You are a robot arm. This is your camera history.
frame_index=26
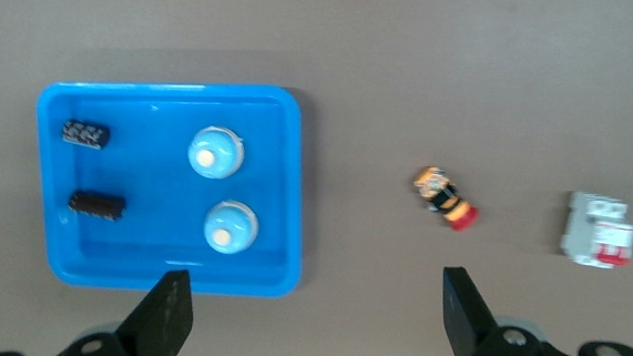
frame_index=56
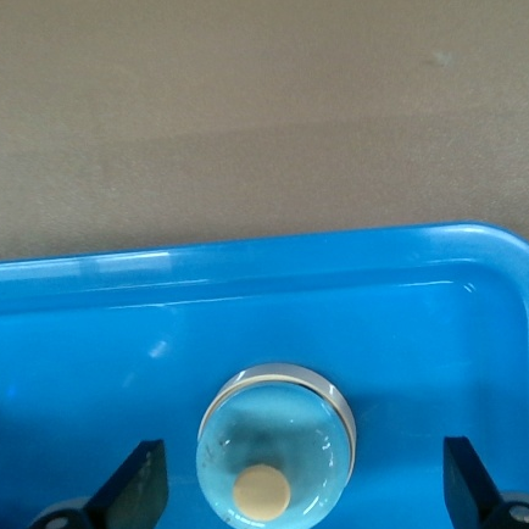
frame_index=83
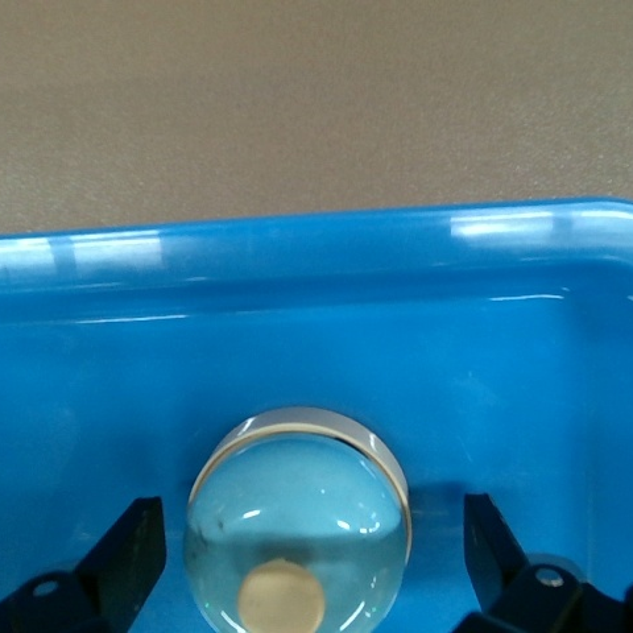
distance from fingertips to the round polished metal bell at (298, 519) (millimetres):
47
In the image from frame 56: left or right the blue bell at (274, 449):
left
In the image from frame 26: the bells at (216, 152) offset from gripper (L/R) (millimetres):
left 139
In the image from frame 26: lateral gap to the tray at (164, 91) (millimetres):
left 201
